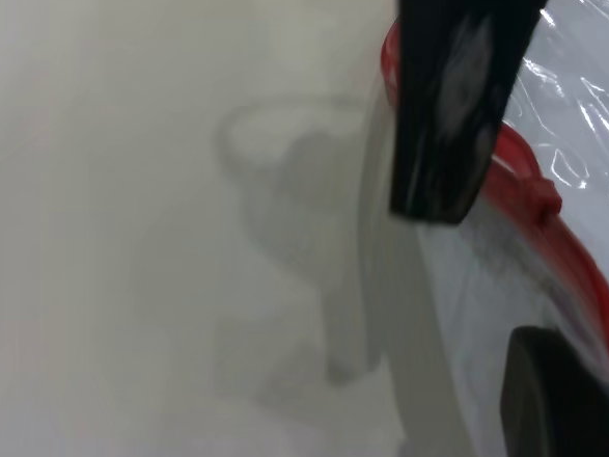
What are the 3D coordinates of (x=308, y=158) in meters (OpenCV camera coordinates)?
(0.002, -0.030, 0.274)

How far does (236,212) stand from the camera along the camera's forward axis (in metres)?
0.263

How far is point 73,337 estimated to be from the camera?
0.242 metres

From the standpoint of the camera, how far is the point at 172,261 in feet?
0.834

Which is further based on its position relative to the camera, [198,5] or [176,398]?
[198,5]

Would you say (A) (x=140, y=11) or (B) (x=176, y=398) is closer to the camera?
(B) (x=176, y=398)

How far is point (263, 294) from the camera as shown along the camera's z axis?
24.6cm

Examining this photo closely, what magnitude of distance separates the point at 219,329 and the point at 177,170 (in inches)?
2.93

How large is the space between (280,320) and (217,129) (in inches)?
3.70

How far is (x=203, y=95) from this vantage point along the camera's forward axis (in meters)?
0.292

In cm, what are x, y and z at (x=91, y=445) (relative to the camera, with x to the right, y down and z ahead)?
(-7.3, 7.5, 22.3)

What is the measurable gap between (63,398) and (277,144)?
131 mm

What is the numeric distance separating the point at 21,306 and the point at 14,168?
64mm

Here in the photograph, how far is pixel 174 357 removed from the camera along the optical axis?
0.776 feet

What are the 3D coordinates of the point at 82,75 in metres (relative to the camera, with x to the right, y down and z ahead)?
(-0.103, -0.071, 0.300)

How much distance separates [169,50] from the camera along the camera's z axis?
1.003 ft

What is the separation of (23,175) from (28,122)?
28 mm

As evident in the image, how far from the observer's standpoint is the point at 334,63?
29.9cm

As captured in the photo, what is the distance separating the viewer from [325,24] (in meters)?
0.312

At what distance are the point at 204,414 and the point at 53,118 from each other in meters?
0.151
